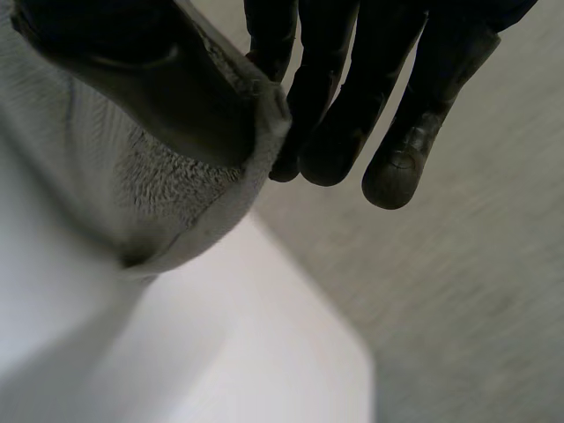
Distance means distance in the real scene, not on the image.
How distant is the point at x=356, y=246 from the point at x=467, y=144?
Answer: 275 millimetres
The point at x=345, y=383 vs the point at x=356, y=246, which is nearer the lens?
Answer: The point at x=345, y=383
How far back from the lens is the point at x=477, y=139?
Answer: 613 millimetres
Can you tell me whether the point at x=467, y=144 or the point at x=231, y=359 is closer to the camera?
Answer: The point at x=231, y=359
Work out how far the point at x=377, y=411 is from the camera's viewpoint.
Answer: 743 millimetres
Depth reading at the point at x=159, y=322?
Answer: 351 millimetres
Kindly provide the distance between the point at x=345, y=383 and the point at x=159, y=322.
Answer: 364 millimetres
